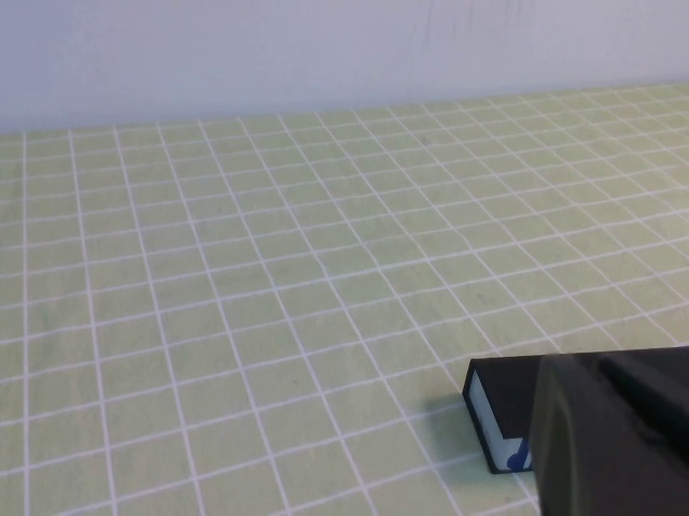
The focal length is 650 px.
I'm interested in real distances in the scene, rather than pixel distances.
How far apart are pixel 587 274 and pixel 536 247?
2.09 inches

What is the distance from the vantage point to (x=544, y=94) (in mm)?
895

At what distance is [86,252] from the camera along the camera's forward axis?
22.92 inches

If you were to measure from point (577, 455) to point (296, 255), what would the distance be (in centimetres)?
52.2

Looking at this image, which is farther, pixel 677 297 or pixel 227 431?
pixel 677 297

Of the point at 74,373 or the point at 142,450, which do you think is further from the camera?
the point at 74,373

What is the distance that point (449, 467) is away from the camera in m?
0.420

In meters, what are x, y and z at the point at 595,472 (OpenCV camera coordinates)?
(0.028, 0.023, 0.072)

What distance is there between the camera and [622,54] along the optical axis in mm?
919

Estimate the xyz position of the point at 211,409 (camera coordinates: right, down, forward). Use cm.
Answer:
(-8.9, 9.8, 45.1)

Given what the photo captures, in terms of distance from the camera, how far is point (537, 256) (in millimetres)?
597

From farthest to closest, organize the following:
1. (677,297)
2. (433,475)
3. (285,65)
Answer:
(285,65)
(677,297)
(433,475)

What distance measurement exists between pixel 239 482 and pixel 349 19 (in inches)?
22.64

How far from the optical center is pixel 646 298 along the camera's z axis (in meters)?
0.552

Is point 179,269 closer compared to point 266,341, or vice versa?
point 266,341

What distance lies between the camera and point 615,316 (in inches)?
21.00

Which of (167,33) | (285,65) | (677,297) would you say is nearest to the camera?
(677,297)

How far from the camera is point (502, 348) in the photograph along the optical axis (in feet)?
1.652

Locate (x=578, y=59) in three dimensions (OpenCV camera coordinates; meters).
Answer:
(0.330, -0.289, 0.909)

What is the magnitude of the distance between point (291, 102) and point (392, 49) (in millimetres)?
144

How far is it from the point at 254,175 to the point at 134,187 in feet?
0.406

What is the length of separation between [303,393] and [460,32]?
571 millimetres

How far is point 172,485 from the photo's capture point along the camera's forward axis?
15.89 inches
